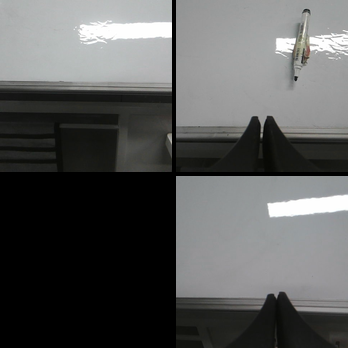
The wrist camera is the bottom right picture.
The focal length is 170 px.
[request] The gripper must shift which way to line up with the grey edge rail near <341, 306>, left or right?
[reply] Right
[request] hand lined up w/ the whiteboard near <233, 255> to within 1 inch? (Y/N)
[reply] N
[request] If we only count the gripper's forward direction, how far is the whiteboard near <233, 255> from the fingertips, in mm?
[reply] 177 millimeters
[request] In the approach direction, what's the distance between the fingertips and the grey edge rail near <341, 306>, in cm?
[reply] 10.9 centimeters
